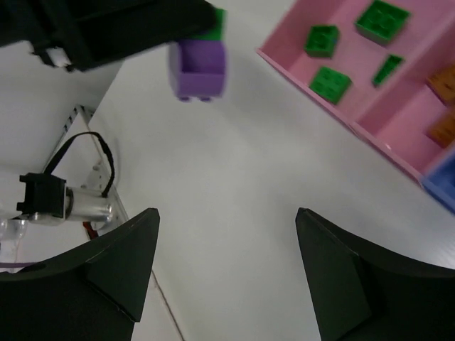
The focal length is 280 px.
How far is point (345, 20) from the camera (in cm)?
34.1
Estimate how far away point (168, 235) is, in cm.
46.8
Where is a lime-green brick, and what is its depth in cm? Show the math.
Location: (330, 84)
Endpoints: (316, 75), (344, 92)
Apparent span = √((344 − 316)² + (92 − 75)²) = 33 px
Physical span ≈ 4.0 cm
Distance = focal length × physical span ÷ apparent span = 280 × 4.0 ÷ 33 = 33.9 cm
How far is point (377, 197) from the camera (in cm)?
29.1
